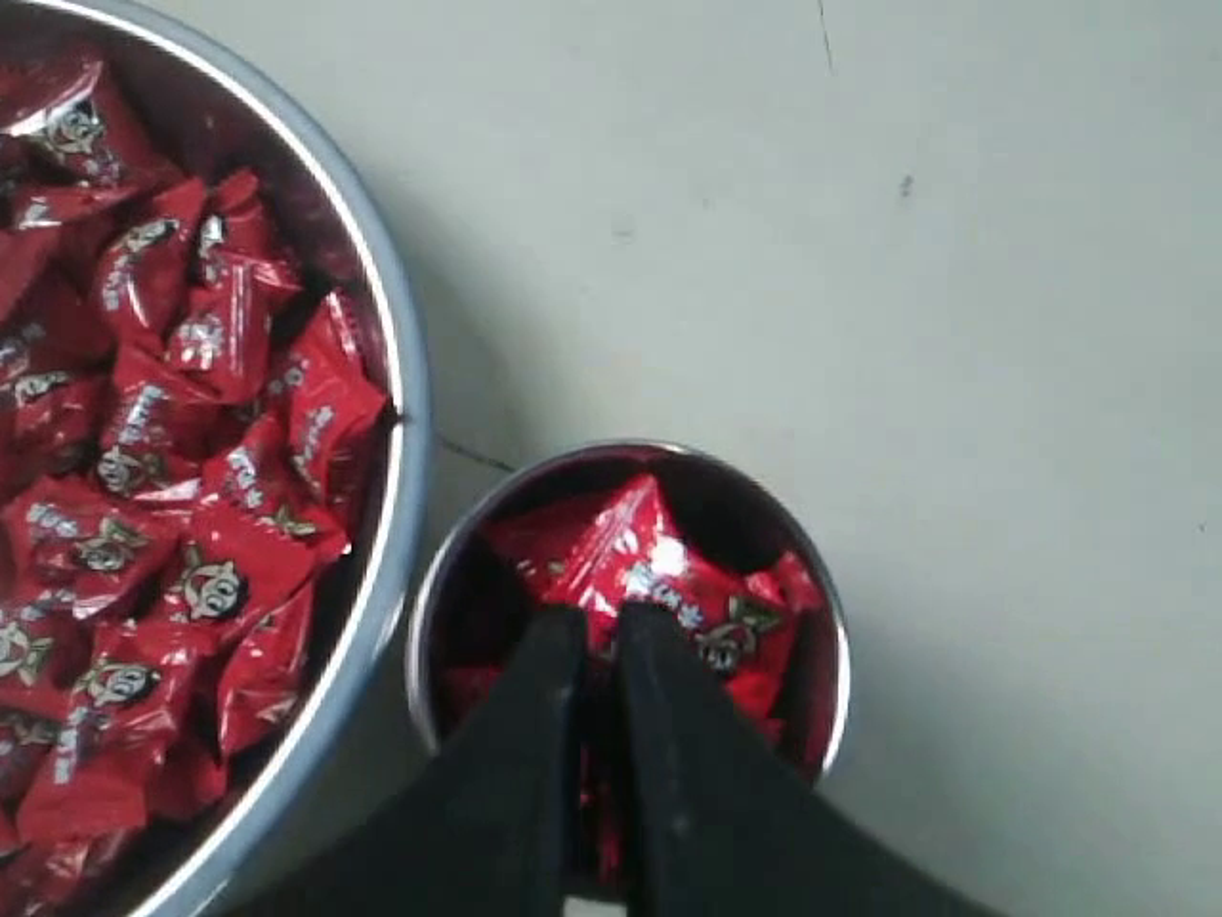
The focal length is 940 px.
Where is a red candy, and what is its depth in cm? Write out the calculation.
Position in the image: (128, 698)
Edge pixels: (68, 718), (164, 755)
Apparent size = sqrt((164 - 68)^2 + (755 - 718)^2) = 103 px
Actual size ≈ 1.9 cm
Distance = focal length * actual size / apparent size = 940 * 1.9 / 103 = 17.3 cm
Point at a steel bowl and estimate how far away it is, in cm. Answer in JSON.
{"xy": [218, 115], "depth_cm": 22.2}
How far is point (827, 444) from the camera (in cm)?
24.1
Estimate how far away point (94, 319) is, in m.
0.217
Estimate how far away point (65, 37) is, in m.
0.223
